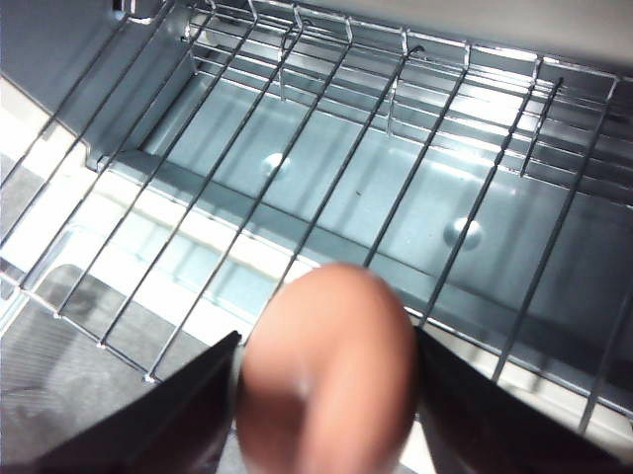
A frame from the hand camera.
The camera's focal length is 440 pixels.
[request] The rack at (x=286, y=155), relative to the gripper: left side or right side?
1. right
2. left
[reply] 2. left
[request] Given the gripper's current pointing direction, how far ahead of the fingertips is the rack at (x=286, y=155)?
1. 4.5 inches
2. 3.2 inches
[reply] 1. 4.5 inches
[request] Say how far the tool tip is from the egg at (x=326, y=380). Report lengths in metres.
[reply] 0.023 metres.
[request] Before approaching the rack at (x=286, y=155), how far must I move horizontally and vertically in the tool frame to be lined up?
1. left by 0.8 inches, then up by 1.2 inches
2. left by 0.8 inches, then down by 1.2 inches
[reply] 1. left by 0.8 inches, then up by 1.2 inches
